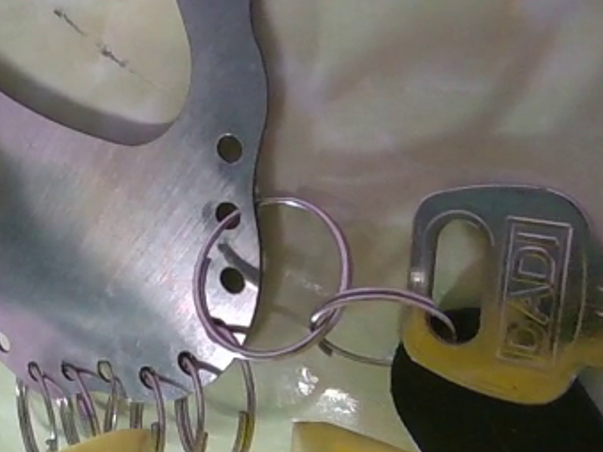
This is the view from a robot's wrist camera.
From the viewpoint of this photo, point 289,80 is 9.4 centimetres away.
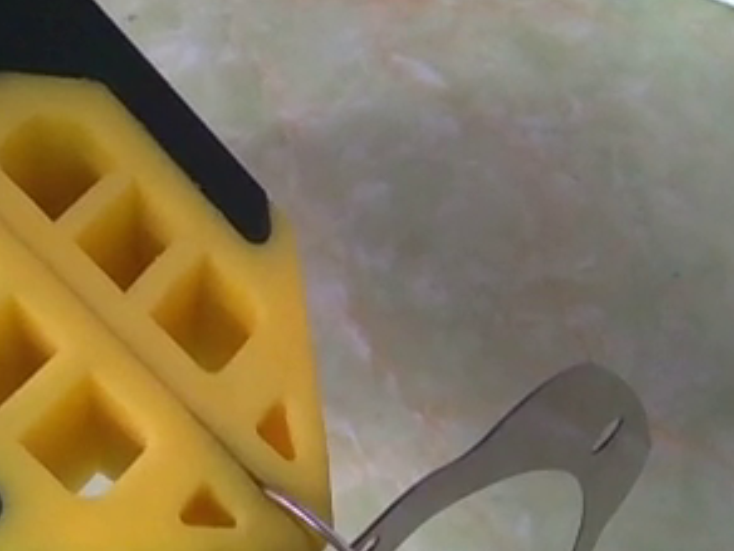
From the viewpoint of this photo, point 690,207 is 35.1 centimetres away.
